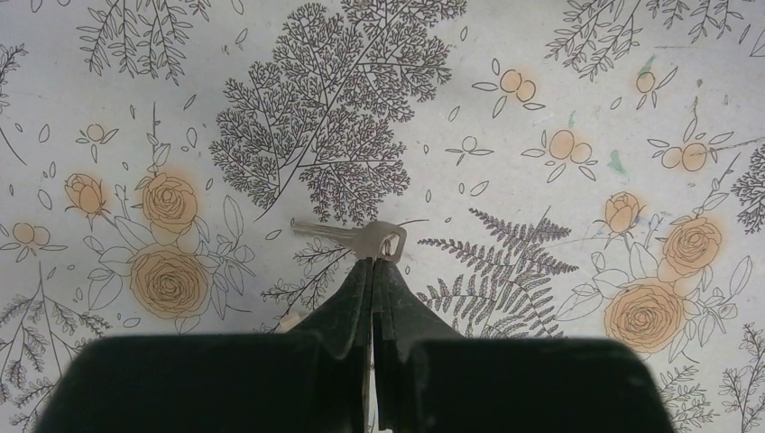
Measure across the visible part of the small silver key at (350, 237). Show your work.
True span ≈ 5.2 cm
Opposite edges: (293, 230), (403, 244)
Apparent span = sqrt((403 - 293)^2 + (244 - 230)^2) = 111 px
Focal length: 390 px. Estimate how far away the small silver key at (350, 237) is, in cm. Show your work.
Depth = focal length * true span / apparent span = 390 * 5.2 / 111 = 18.3 cm
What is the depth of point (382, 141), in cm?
17.4
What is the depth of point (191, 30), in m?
0.164
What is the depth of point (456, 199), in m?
0.180
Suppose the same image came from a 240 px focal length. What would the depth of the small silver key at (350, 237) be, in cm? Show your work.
Depth = focal length * true span / apparent span = 240 * 5.2 / 111 = 11.2 cm
